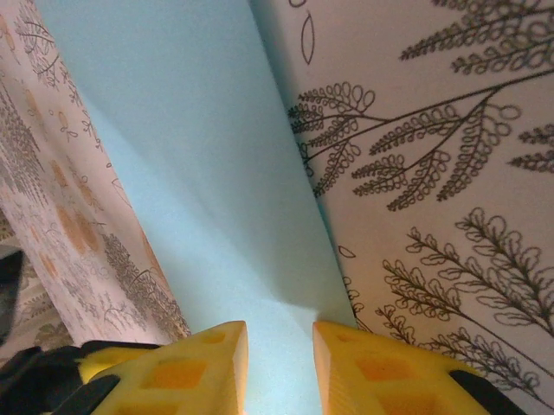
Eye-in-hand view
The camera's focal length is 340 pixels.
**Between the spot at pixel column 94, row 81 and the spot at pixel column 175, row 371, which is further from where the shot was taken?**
spot at pixel column 94, row 81

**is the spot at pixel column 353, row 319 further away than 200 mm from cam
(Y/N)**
N

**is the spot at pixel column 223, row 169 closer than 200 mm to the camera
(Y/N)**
Y

